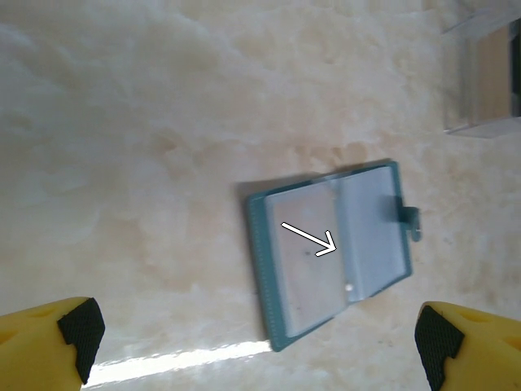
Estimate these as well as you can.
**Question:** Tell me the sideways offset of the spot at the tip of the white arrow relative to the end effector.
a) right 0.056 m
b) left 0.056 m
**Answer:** a

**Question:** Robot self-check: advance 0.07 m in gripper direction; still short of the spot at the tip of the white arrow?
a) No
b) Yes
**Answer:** b

